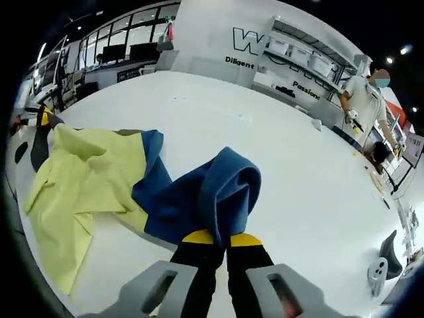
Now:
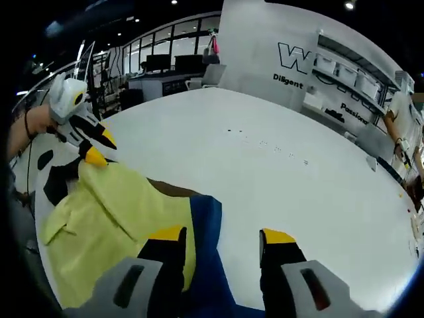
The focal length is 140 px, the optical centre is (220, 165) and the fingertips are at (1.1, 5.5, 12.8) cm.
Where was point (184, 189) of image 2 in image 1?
[136, 130]
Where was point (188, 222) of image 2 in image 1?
[141, 151]
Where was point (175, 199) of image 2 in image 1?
[131, 136]
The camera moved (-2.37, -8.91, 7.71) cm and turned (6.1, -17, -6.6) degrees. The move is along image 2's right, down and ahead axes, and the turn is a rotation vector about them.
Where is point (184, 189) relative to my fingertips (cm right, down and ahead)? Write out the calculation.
In image 1: (136, 130)
Lens distortion: too large to triangulate
Depth ≈ 20.8 cm
Right of the camera ≈ -5.5 cm
Down from the camera ≈ 3.6 cm
Offset = (right, down, depth) - fingertips = (-5.5, 3.6, 20.8) - (1.1, 5.5, 12.8) = (-6.6, -1.9, 8.0) cm
Between the fingers? no
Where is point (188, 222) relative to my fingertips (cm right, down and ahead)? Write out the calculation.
In image 1: (141, 151)
Lens distortion: too large to triangulate
Depth ≈ 16.5 cm
Right of the camera ≈ -4.0 cm
Down from the camera ≈ 7.2 cm
Offset = (right, down, depth) - fingertips = (-4.0, 7.2, 16.5) - (1.1, 5.5, 12.8) = (-5.1, 1.7, 3.7) cm
Between the fingers? no
